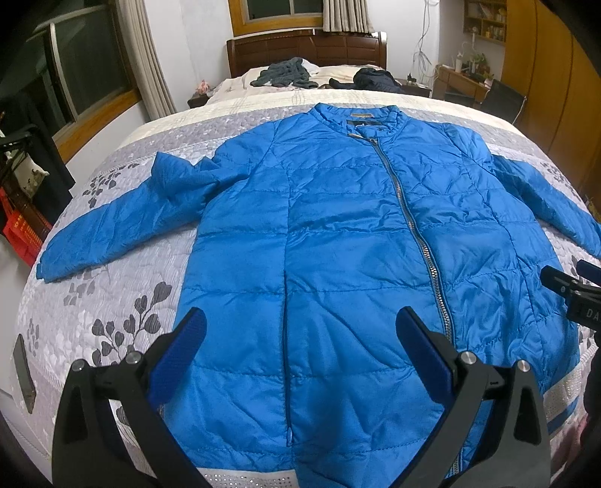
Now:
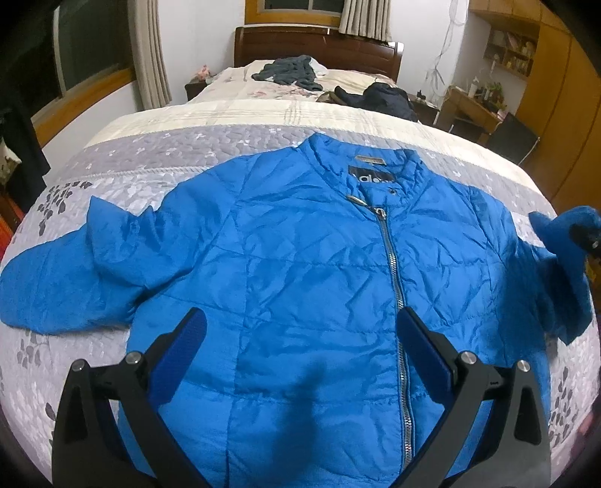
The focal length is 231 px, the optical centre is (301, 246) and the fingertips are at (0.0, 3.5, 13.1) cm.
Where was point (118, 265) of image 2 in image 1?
[192, 177]
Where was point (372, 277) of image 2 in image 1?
[372, 169]
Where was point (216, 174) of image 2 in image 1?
[253, 132]
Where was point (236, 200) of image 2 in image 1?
[271, 142]
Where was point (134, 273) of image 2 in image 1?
[207, 178]
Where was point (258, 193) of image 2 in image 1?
[286, 138]
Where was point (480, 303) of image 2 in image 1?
[462, 185]
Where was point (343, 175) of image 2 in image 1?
[343, 124]
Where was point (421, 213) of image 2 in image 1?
[404, 139]
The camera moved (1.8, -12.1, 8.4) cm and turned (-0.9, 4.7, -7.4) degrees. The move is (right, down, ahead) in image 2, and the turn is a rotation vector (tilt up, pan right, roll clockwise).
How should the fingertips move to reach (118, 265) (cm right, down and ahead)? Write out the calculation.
Same point in image 1: (192, 177)
Lens distortion: too large to triangulate
Depth: about 15.0 cm
Right of the camera: about -15.6 cm
Down from the camera: about 1.6 cm
Offset = (right, down, depth) - fingertips = (-15.6, 1.6, 15.0) - (0.0, 3.5, 13.1) = (-15.6, -1.9, 1.9) cm
Between the fingers? no
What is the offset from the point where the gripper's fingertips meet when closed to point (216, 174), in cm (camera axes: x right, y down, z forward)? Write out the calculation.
Same point in image 1: (253, 132)
Lens distortion: too large to triangulate
Depth: about 25.6 cm
Right of the camera: about -10.2 cm
Down from the camera: about -8.6 cm
Offset = (right, down, depth) - fingertips = (-10.2, -8.6, 25.6) - (0.0, 3.5, 13.1) = (-10.2, -12.1, 12.5) cm
Between the fingers? no
